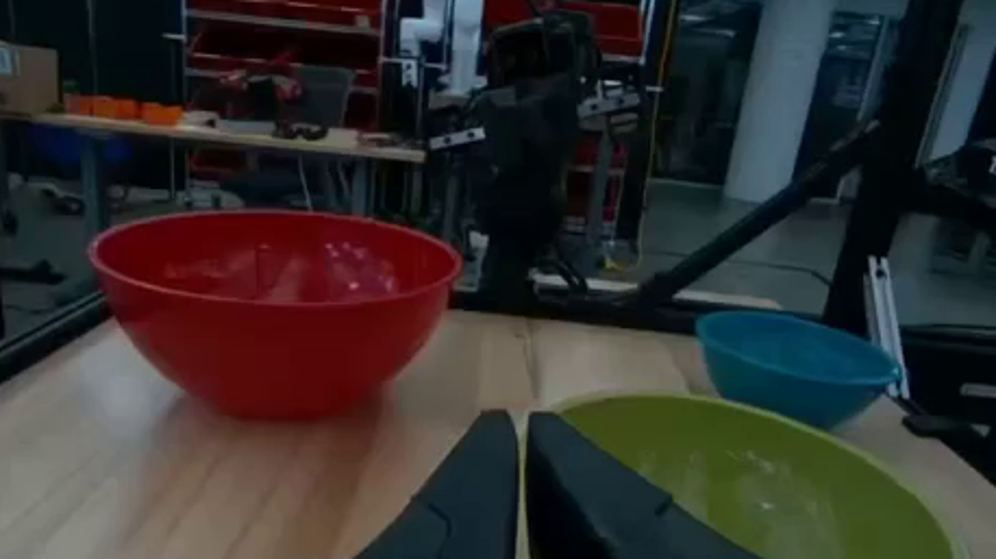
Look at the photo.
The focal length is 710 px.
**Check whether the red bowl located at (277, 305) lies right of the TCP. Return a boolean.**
false

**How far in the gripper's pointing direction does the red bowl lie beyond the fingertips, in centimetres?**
The forward offset of the red bowl from the gripper's fingertips along the tool axis is 29 centimetres.

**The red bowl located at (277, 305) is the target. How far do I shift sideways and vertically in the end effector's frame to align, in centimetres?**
To center the red bowl located at (277, 305) on the tool axis, the gripper moves 12 centimetres left and 7 centimetres down.

